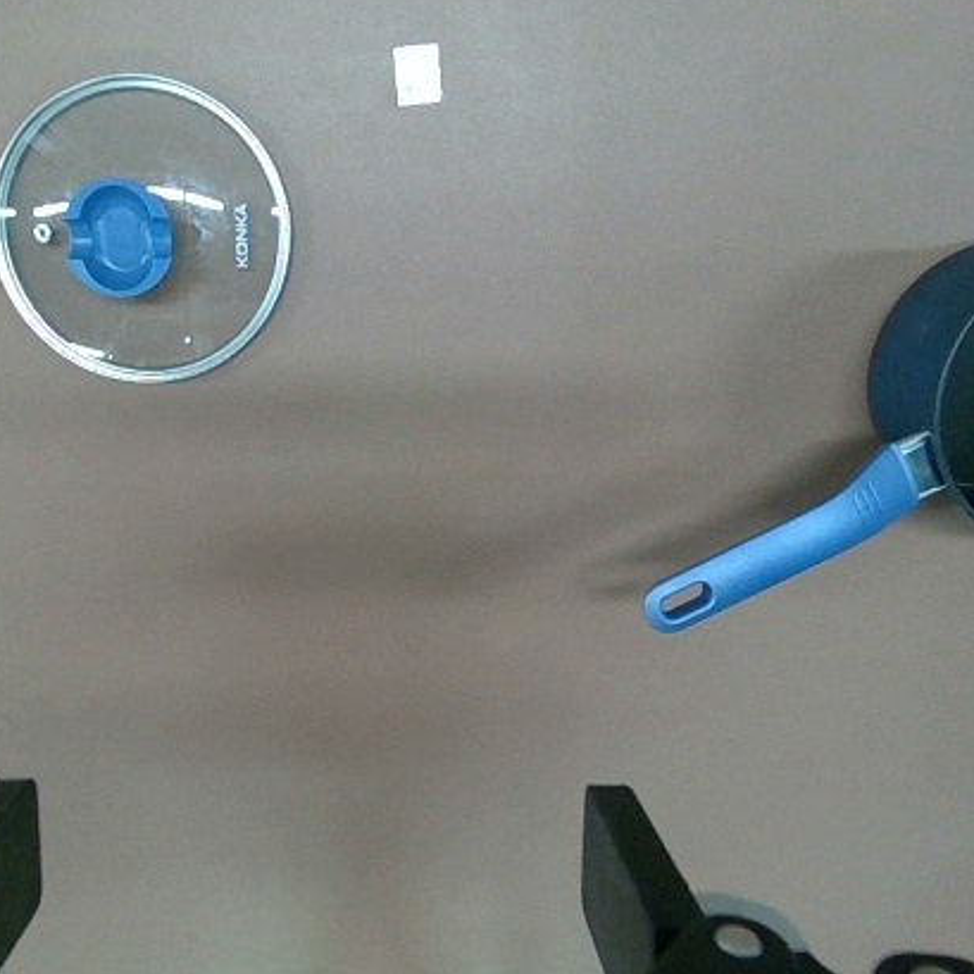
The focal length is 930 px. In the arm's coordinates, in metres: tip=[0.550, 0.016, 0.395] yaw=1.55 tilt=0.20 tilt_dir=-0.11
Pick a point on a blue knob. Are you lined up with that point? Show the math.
Blue knob: pixel (120, 222)
Spot straight below the gripper: (367, 364)
Gap right in the picture ≈ -0.128 m
Gap up in the picture ≈ 0.086 m
Picture right, in the arm's axes = (cos(yaw), sin(yaw)) = (cos(1.55), sin(1.55)) = (0.021, 1.000)
Picture up, in the arm's axes = (-sin(yaw), cos(yaw)) = (-1.000, 0.021)
Move = gap right · picture right + gap up · picture up = -0.128 · (0.021, 1.000) + 0.086 · (-1.000, 0.021) = (-0.089, -0.126) m
Target = tip + move = (0.550, 0.016) + (-0.089, -0.126) = (0.461, -0.110) m
Distance to move = √((-0.089)² + (-0.126)²) = 0.154 m
Lined up (within 0.02 m)? 0.154 ≥ 0.02, so no
